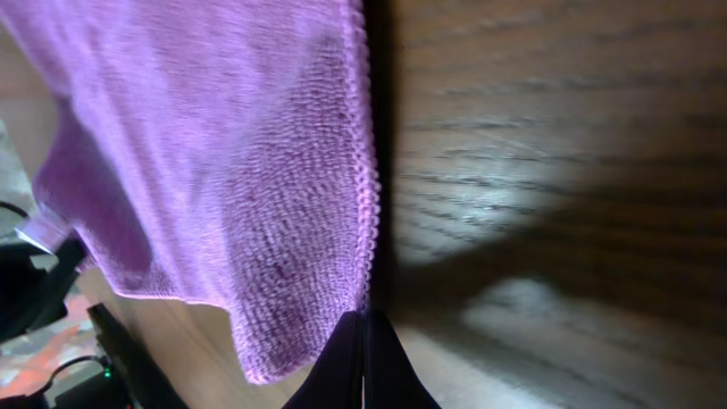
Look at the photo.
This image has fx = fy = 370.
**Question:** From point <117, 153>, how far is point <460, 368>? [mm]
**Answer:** 215

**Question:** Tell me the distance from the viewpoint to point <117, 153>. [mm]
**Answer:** 210

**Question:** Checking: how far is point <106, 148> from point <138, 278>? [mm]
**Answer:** 83

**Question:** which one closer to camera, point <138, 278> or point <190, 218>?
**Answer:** point <190, 218>

